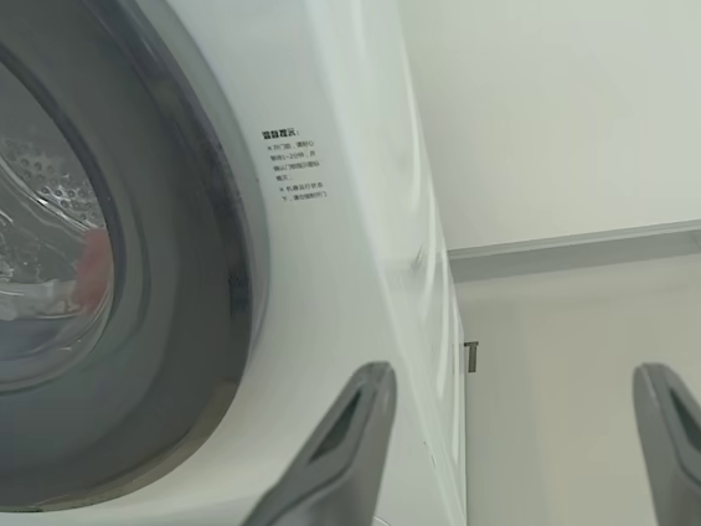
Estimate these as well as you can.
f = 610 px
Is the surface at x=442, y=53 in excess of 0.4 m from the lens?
Yep.
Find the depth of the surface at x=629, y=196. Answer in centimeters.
Roughly 95.3 cm.
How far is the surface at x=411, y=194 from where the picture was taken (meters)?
Depth: 0.581 m.
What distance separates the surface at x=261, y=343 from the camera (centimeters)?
Somewhere near 44.2 cm.
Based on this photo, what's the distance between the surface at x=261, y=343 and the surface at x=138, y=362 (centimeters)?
Just about 7.6 cm.
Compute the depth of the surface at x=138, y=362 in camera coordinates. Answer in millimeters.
Roughly 429 mm.
